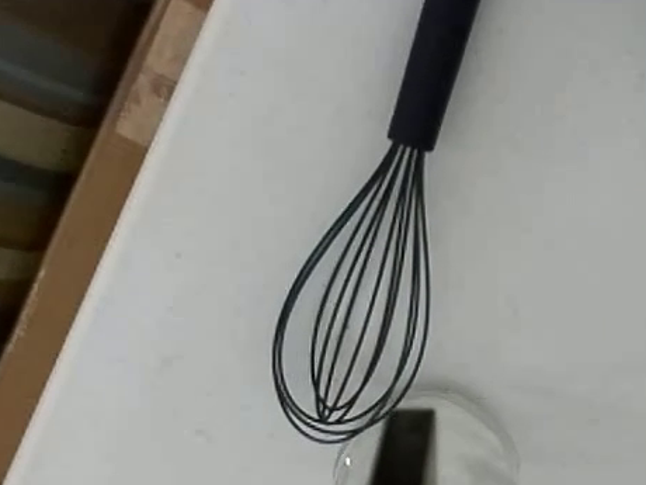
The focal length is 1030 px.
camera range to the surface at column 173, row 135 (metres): 0.487
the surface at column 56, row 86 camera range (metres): 0.544
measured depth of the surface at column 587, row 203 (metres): 0.482
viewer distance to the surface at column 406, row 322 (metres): 0.500
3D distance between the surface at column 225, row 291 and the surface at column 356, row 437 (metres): 0.096
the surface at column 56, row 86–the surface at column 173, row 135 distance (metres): 0.088
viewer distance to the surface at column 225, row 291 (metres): 0.503
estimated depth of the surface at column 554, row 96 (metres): 0.470
